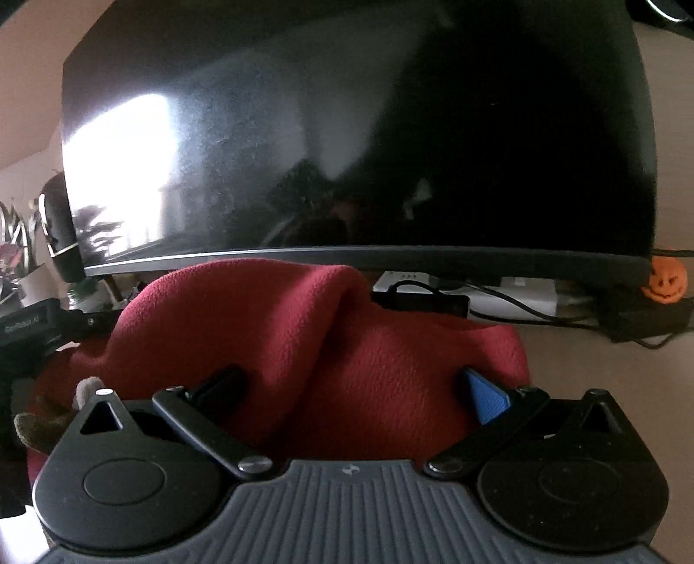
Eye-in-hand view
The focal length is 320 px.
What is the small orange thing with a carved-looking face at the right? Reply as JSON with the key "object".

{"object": "jack-o'-lantern pumpkin decoration"}

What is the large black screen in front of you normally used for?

It is normally used for displaying images, video or other output from a computer.

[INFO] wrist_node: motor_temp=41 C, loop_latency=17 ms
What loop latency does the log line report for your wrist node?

The log line reports a loop latency of 17 ms.

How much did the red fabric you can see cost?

Can't tell from the photo.

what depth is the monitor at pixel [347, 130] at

19.6 centimeters

